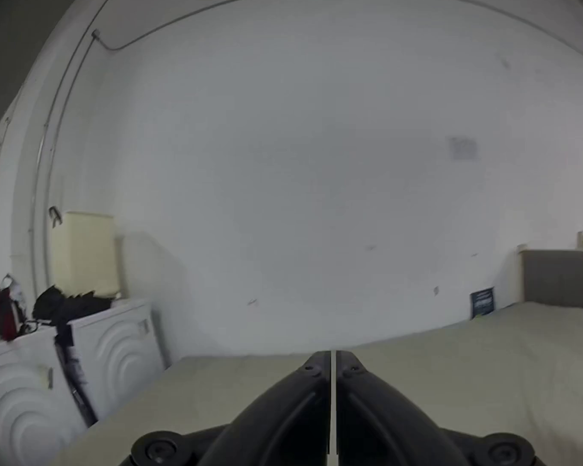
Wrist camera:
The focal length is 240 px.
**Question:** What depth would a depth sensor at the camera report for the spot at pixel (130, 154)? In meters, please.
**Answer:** 1.44 m

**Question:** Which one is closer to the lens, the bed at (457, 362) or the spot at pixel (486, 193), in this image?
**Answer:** The bed at (457, 362)

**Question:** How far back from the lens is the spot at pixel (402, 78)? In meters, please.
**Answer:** 1.25 m

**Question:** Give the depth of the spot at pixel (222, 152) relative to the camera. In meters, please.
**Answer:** 1.34 m

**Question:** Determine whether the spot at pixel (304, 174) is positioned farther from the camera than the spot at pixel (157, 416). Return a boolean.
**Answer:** True

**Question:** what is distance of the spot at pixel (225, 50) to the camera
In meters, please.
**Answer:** 1.44 m

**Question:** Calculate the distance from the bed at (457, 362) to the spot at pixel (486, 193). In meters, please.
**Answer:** 1.03 m

